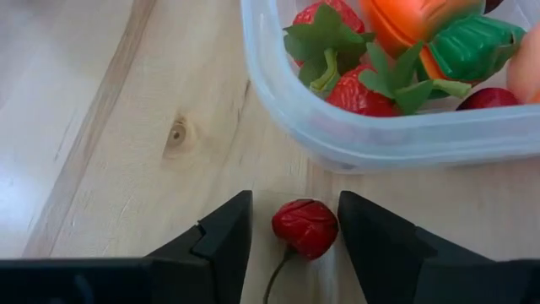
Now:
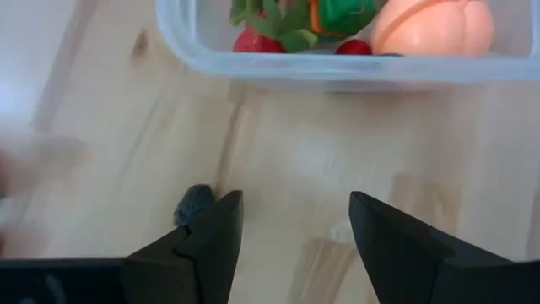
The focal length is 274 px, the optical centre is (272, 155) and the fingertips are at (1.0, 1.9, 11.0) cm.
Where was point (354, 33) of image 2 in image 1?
[487, 77]
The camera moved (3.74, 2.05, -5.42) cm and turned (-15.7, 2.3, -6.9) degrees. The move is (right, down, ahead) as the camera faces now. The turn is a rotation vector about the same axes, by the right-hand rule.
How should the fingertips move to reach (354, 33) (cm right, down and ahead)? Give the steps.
Same point in image 1: (487, 77)
Lens distortion: small
With the camera's turn undone = (487, 77) rotated by (15.7, -2.3, 6.9) degrees = (505, 21)
Shift in x = 505 - 354 = 151 px
Pixels from centre = 505 - 272 = 233 px
Depth = (focal length * move right - pixels from centre * move ahead) / shift = (274 * 3.74 - 233 * (-5.42)) / 151 = (1024.76 - (-1262.86)) / 151 = 2287.62 / 151 = 15.1 cm
Right of the camera = (x - centre x) * depth / focal length = (354 - 272) * 15.1 / 274 = 4.5 cm
Down from the camera = (y - centre y) * depth / focal length = (33 - 155) * 15.1 / 274 = -6.7 cm
From the fingertips = (right, down, depth) - fingertips = (4.5, -6.7, 15.1) - (1.0, 1.9, 11.0) = (3.5, -8.6, 4.1) cm
Between the fingers? no
